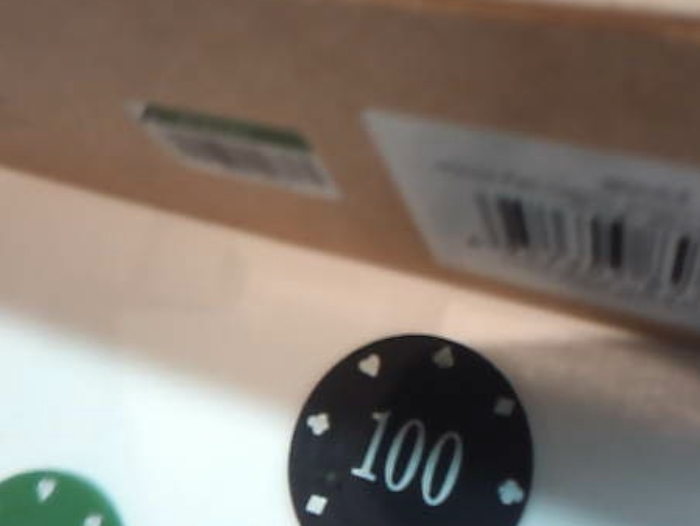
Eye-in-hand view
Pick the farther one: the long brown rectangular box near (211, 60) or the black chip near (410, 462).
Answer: black chip
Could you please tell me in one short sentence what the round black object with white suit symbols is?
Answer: It is a poker chip.
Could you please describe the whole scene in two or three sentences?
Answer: A brown box-like object with two labels on its side stretches across the upper part of the view and looks blurry. Below it, a dark chip and part of a green one rest on a pale surface, which is partly in shadow.
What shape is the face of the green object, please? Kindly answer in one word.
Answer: Round.
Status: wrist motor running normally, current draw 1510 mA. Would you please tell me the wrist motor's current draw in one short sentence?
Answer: The wrist motor's current draw is 1510 mA.
